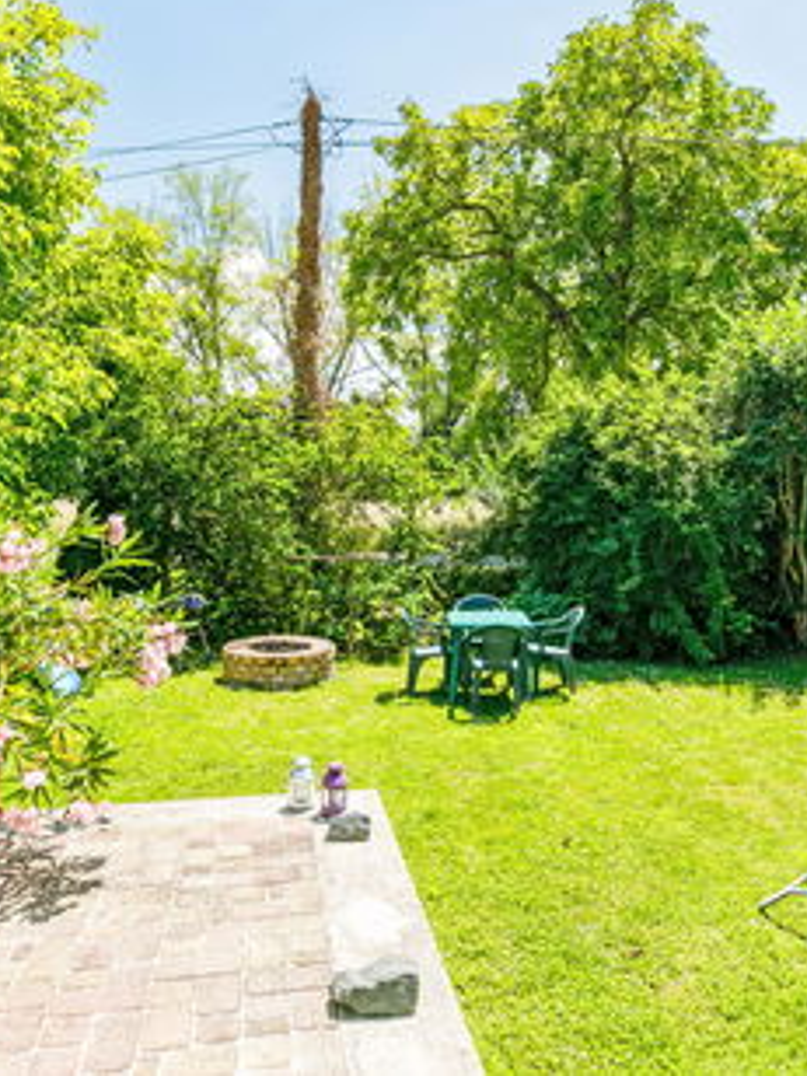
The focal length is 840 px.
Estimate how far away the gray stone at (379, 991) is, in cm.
302.1
